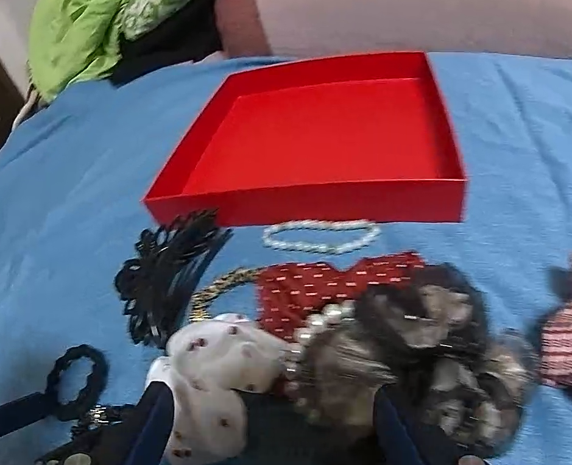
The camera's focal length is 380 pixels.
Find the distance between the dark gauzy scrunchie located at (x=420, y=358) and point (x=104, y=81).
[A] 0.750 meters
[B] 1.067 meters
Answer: [A] 0.750 meters
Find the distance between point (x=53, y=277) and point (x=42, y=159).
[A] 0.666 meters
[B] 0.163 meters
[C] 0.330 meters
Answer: [C] 0.330 meters
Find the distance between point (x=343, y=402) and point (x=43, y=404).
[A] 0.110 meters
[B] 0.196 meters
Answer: [B] 0.196 meters
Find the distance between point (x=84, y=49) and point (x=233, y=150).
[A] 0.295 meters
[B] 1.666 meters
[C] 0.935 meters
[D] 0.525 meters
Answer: [D] 0.525 meters
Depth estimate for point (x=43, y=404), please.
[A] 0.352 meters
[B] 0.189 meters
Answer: [B] 0.189 meters
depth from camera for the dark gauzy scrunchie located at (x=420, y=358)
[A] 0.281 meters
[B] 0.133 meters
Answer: [B] 0.133 meters
